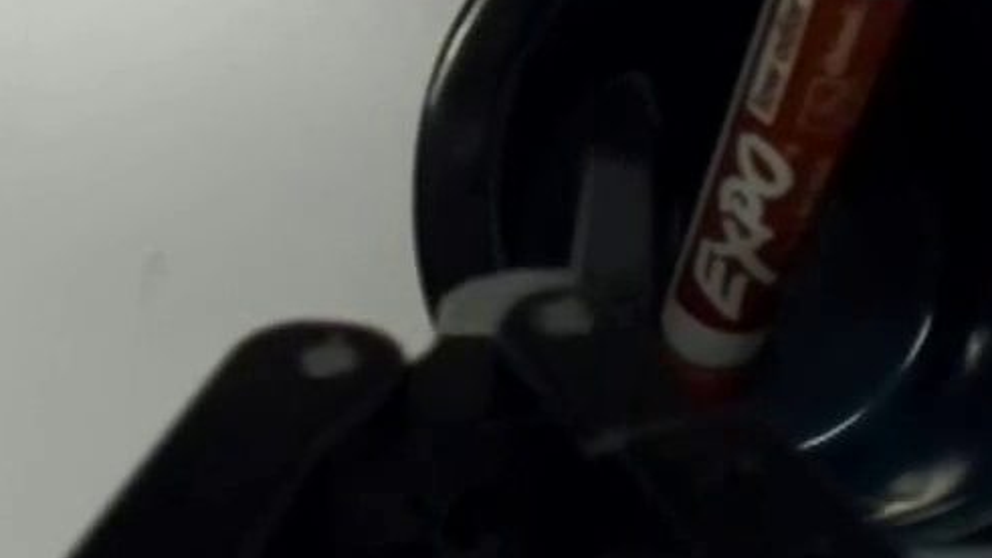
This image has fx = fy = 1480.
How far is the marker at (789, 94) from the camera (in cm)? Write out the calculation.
Real span ~ 1.7 cm
Opposite edges: (739, 77), (860, 118)
Apparent span = sqrt((860 - 739)**2 + (118 - 77)**2) = 128 px
Depth = focal length * real span / apparent span = 1480 * 1.7 / 128 = 19.7 cm
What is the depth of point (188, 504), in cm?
9.9
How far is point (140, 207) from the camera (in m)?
0.268
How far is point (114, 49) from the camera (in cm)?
27.3
